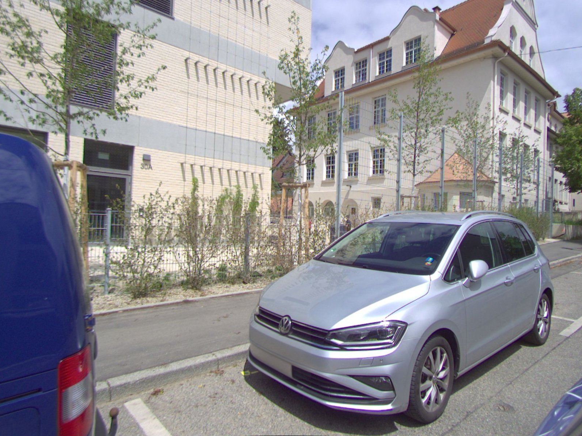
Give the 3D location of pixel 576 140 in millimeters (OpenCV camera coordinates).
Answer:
(27441, -6938, 32650)

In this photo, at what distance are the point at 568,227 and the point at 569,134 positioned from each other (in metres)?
19.2

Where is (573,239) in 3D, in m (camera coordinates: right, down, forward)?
(15.47, 1.07, 18.63)

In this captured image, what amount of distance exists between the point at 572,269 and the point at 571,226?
11928 millimetres

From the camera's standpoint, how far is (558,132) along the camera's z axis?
41.0 meters

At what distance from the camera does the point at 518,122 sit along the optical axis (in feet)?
82.4

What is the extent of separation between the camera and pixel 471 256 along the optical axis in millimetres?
4078

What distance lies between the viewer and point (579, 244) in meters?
16.3

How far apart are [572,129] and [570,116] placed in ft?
16.1

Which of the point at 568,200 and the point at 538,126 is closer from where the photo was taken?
the point at 538,126

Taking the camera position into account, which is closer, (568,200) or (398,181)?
(398,181)

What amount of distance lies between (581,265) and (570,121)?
112ft

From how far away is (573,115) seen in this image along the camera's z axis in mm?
36177

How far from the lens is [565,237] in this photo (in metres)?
19.0

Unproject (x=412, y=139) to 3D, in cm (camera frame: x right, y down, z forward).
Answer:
(995, -563, 2667)

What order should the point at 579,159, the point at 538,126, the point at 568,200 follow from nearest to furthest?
the point at 538,126 < the point at 579,159 < the point at 568,200

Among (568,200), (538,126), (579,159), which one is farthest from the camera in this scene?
(568,200)

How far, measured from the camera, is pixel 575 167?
33.6 meters

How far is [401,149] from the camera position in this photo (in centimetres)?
2818

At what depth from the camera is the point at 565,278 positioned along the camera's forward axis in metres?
8.80

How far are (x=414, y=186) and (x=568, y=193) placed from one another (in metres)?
33.5

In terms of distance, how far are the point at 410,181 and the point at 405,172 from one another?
0.90 m
